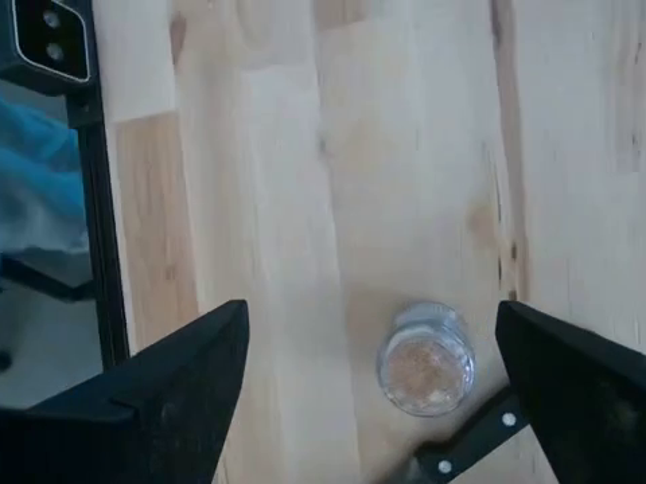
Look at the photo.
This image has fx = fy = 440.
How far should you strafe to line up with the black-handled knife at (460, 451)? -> Roughly 5.1 cm to the right for the black-handled knife at (460, 451).
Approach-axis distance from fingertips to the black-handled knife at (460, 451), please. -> That'd be 6.7 cm.
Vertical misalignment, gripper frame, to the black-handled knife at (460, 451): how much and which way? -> It's 11.3 cm down.
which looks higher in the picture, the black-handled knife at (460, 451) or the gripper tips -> In the picture, the gripper tips appear higher than the black-handled knife at (460, 451).
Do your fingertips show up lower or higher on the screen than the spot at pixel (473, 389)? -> The fingertips are higher in the camera image.
